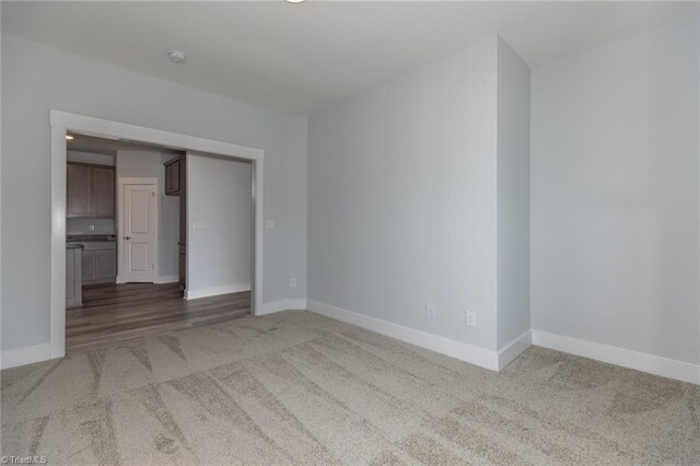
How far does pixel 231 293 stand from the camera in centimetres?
565

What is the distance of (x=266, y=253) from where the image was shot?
14.1ft

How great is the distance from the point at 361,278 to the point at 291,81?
7.30 ft

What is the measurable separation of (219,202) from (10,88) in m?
3.16

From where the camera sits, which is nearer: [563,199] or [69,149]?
[563,199]

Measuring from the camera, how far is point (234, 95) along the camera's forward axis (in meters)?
3.80

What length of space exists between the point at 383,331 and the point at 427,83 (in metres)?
2.48

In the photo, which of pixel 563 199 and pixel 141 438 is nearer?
pixel 141 438

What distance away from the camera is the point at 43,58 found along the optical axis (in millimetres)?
2768

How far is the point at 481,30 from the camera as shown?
2527 millimetres

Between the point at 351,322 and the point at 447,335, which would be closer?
the point at 447,335

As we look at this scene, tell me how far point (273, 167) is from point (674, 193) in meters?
3.93

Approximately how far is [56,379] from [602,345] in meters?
4.27

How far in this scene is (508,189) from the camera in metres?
2.75

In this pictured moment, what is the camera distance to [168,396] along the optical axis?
2.17 m

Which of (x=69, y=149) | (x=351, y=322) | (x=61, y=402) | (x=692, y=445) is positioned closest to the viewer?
(x=692, y=445)

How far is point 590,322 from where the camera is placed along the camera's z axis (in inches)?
112

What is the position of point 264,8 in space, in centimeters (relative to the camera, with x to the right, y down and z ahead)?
(-59, -155, 228)

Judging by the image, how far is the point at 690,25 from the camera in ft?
7.73

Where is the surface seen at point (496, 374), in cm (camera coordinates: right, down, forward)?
(111, 108, 252)

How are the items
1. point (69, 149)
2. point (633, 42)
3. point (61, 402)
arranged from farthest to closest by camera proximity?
point (69, 149), point (633, 42), point (61, 402)

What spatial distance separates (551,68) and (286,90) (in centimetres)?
261

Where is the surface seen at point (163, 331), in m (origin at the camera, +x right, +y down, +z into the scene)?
(-2.01, 1.06, 3.56)
